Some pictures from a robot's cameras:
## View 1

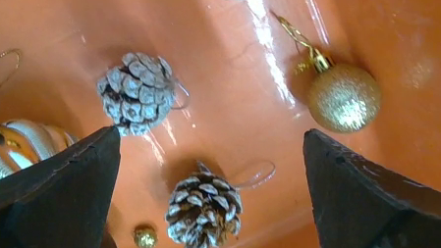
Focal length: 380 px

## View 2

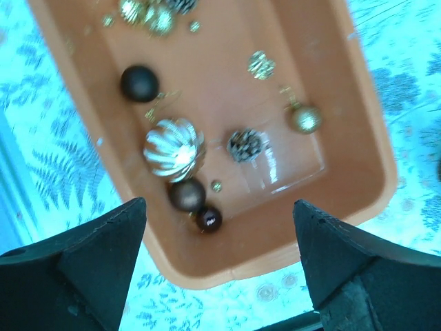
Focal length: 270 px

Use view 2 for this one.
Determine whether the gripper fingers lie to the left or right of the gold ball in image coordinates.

left

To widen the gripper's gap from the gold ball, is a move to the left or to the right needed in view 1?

left

